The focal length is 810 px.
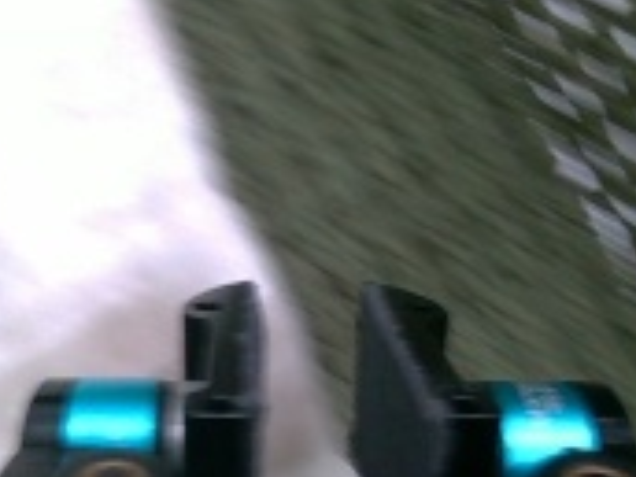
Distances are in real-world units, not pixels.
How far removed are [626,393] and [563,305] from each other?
0.070 feet

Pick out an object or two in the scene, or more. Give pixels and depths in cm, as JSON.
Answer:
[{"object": "blurred cloth", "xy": [1, 186], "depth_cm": 14.9}]

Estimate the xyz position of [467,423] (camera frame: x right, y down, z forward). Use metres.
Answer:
(0.014, 0.018, 0.077)

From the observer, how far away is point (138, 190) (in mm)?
153

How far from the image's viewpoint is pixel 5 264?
0.15 m

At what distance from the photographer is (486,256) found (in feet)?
0.53

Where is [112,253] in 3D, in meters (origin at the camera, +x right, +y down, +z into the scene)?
(-0.039, 0.003, 0.150)

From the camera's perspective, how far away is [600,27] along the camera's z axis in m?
0.14

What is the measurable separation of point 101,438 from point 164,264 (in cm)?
7.8

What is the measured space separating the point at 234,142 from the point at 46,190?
0.04m

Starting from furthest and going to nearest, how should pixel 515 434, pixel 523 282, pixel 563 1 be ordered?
1. pixel 523 282
2. pixel 563 1
3. pixel 515 434

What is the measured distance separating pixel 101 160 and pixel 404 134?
0.06 m

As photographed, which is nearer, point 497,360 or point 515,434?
point 515,434

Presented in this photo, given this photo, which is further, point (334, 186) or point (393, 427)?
point (334, 186)

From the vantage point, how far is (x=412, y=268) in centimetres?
16.0

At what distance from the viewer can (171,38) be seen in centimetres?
15.9

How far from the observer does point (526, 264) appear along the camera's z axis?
16.4 centimetres

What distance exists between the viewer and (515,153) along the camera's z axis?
0.17 metres
